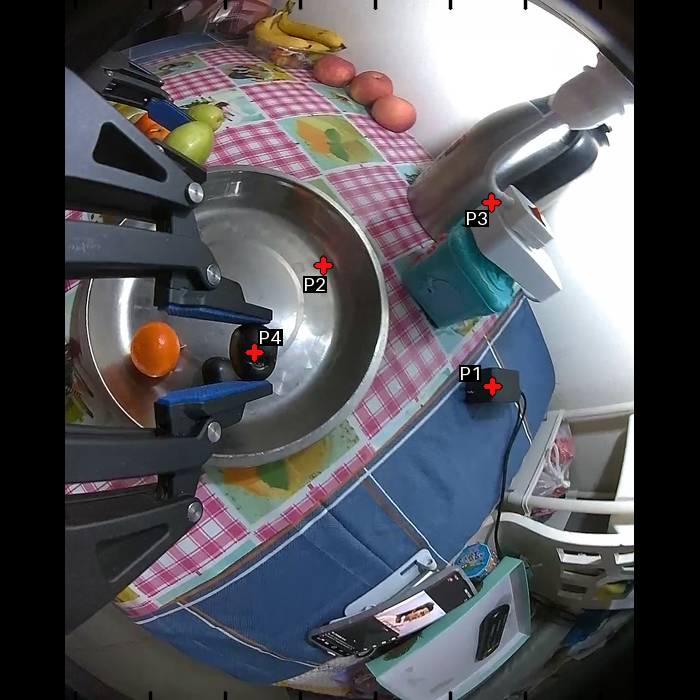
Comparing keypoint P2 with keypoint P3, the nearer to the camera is keypoint P3.
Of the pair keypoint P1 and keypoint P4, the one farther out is keypoint P1.
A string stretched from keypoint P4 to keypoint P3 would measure 21 centimeters.
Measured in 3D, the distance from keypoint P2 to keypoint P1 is 21 centimeters.
